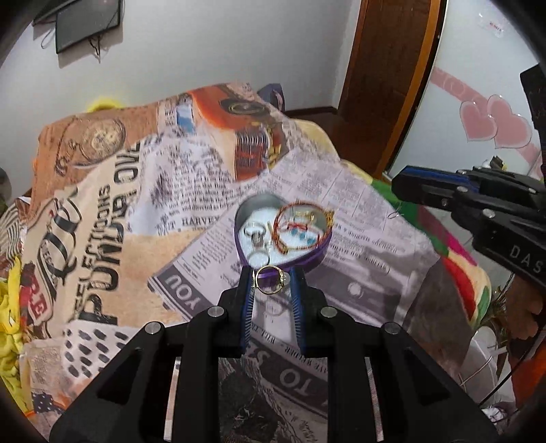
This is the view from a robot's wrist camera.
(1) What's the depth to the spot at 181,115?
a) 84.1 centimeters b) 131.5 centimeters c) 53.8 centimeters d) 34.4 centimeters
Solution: c
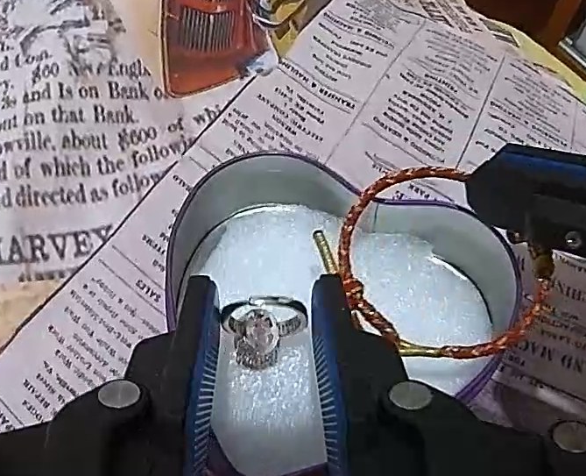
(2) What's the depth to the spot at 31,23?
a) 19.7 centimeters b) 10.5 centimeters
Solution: a
